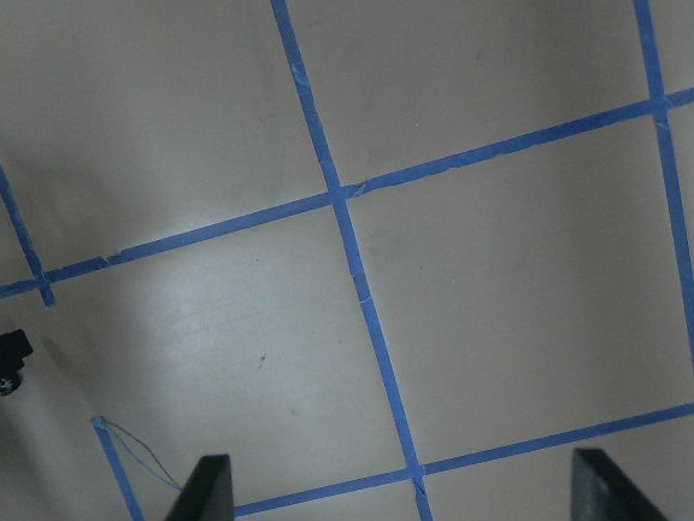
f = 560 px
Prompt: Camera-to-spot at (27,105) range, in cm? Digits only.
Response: 42.1

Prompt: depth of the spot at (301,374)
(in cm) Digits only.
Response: 45.8

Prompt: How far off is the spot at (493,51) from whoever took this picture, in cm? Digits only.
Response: 39.4

